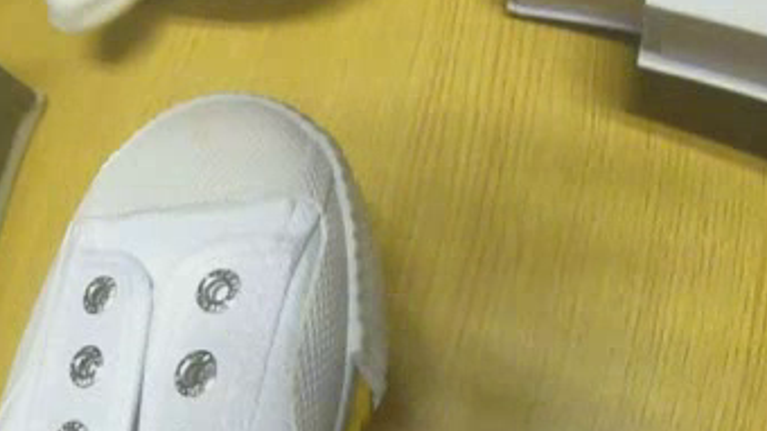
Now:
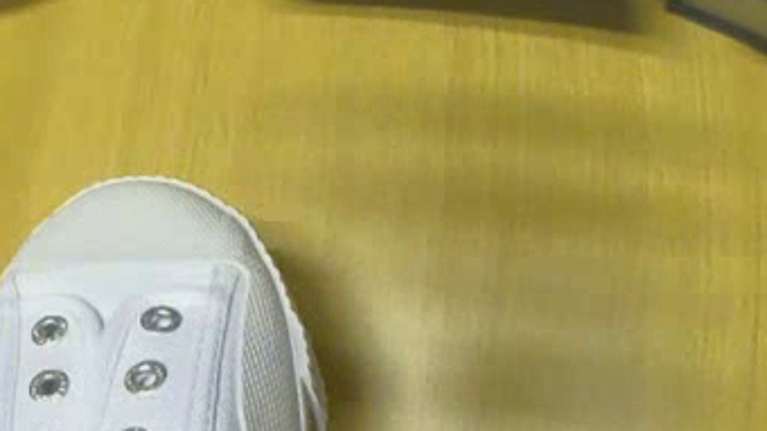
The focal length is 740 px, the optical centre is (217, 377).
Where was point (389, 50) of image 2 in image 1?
[706, 187]
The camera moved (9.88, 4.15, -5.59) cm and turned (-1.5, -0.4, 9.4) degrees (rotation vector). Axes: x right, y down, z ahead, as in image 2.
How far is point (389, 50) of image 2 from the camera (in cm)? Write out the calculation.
Same point in image 1: (706, 187)
Lens distortion: too large to triangulate
Depth by eye ~ 28.2 cm
